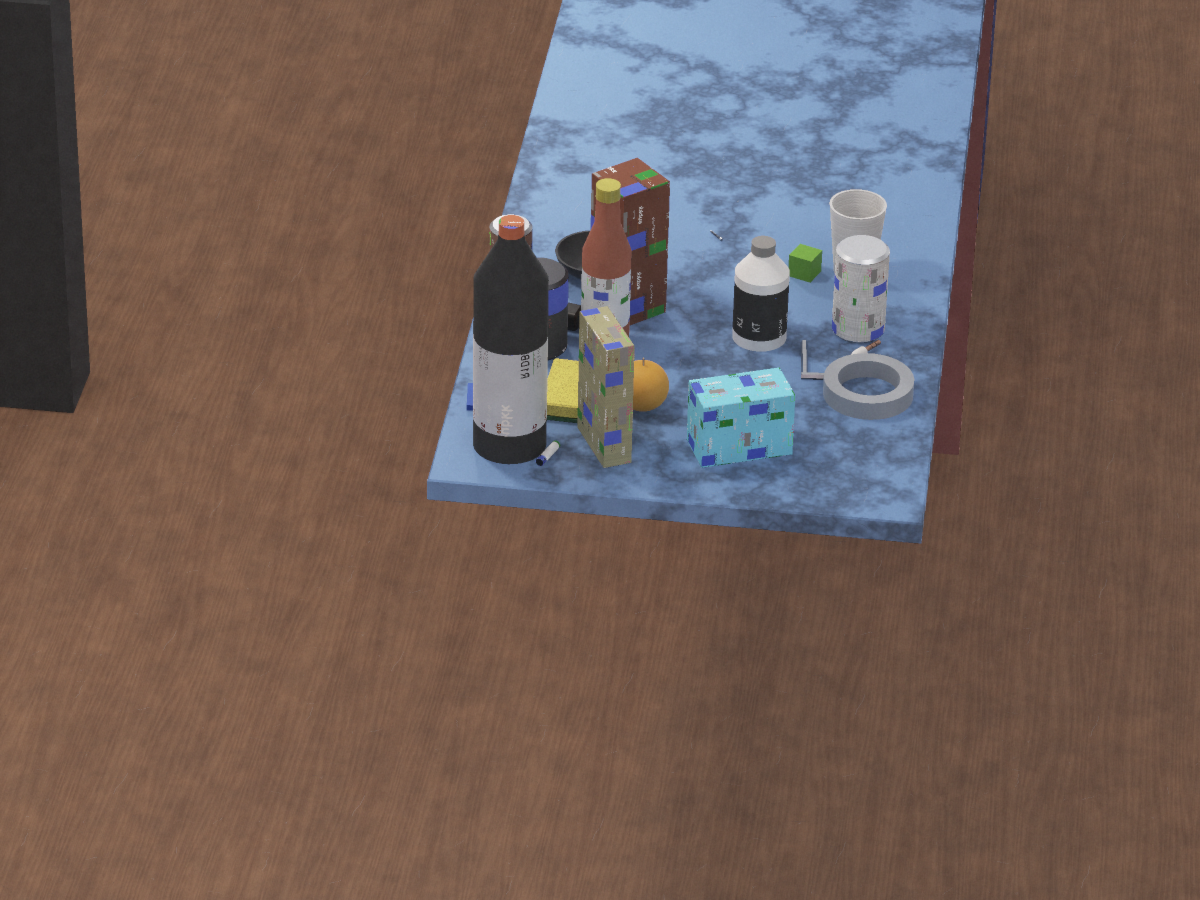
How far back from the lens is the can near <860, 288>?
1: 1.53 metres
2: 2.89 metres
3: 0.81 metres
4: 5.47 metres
4

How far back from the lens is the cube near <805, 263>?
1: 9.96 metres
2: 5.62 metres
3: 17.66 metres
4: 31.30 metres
2

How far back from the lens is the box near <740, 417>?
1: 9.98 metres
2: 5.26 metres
2

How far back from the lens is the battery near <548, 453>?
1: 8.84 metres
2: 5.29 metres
2

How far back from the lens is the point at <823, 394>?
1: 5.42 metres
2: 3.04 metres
1

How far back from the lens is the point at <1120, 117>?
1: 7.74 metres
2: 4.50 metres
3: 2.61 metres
1

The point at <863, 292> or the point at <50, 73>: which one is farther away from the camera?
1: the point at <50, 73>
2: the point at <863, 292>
1

